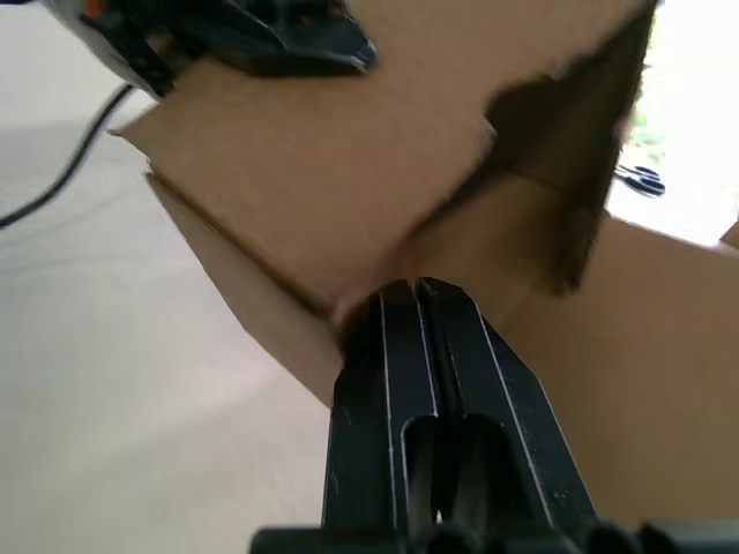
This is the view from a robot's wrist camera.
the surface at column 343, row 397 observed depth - 2.5 in
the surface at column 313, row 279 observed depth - 2.8 in
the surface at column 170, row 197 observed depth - 3.6 in
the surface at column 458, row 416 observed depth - 2.4 in
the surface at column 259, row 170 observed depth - 3.3 in
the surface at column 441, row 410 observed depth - 2.5 in
